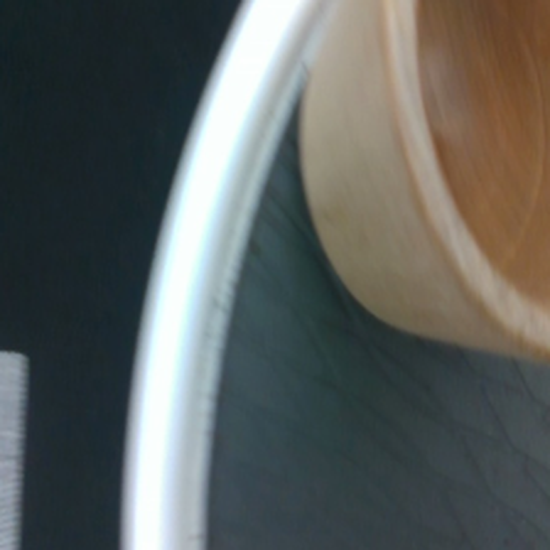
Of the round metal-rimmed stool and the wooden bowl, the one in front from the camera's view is the wooden bowl.
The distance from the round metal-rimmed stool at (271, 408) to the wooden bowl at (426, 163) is 7.9 cm.
